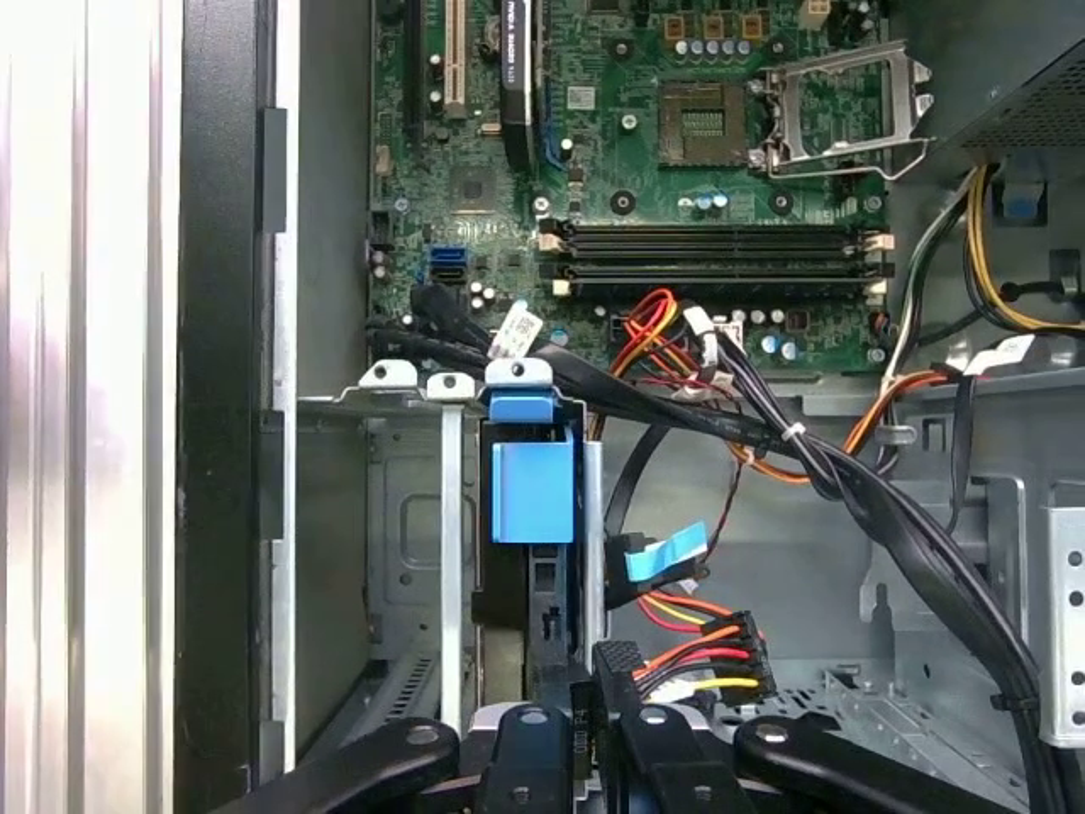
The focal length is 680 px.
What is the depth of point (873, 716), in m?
0.284
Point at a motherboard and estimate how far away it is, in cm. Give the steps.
Position in the image: (570, 156)
Endpoints: (372, 188), (884, 188)
Size in the image = 884 - 372 = 512 px
Real size: about 24.3 cm
Depth = focal length * real size / size in the image = 680 * 24.3 / 512 = 32.3 cm
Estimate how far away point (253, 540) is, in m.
0.161
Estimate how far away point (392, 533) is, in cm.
33.0
